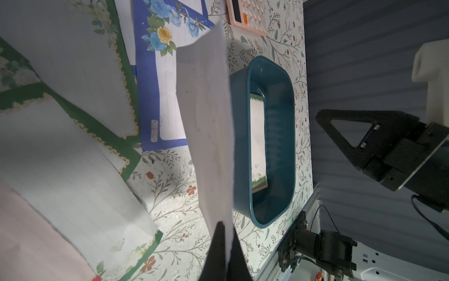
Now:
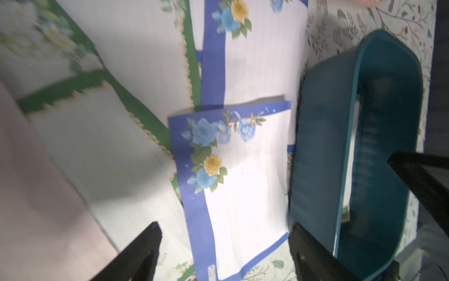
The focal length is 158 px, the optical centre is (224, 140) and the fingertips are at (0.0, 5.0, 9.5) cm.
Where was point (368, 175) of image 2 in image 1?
[277, 152]
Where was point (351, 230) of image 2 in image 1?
[269, 193]
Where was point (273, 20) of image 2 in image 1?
[192, 42]
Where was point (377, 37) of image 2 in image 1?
[259, 60]
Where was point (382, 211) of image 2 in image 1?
[285, 174]
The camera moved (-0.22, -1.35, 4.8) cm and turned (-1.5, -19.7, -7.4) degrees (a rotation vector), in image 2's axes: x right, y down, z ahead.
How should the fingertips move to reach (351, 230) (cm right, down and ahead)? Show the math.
Match in image 1: (269, 193)
Lens distortion: small, but non-square pixels can throw off triangulation
Estimated depth ≈ 24.4 cm
Right of the camera ≈ 19.7 cm
Down from the camera ≈ 13.1 cm
From the fingertips = (right, down, depth) − fingertips = (19.7, 13.1, 24.4) − (0.0, 5.0, 9.5) = (19.7, 8.1, 14.9) cm
Is that point where the fingertips would close? no
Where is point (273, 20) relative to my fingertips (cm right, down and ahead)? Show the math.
Match in image 1: (192, 42)
Lens distortion: small, but non-square pixels can throw off triangulation
Estimated depth ≈ 15.2 cm
Right of the camera ≈ 4.7 cm
Down from the camera ≈ -10.9 cm
From the fingertips = (right, down, depth) − fingertips = (4.7, -10.9, 15.2) − (0.0, 5.0, 9.5) = (4.7, -15.9, 5.7) cm
Is that point where the fingertips would close? no
